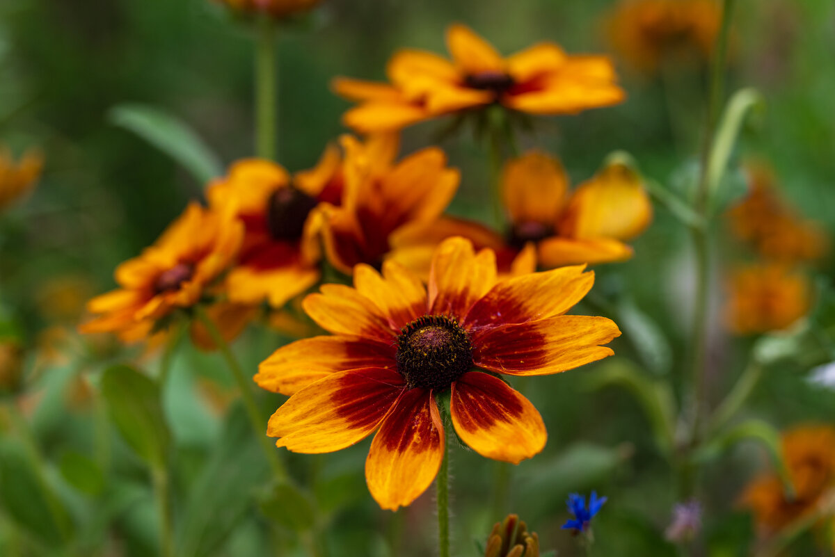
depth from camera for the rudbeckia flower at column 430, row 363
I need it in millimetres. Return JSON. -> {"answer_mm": 256}
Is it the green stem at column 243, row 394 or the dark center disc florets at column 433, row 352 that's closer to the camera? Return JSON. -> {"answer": "dark center disc florets"}
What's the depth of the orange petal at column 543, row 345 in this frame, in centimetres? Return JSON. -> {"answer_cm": 25.7}
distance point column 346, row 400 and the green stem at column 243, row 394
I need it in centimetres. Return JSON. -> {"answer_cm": 6.3}
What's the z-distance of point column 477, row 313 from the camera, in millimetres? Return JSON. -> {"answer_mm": 273}
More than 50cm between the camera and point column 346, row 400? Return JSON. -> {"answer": false}
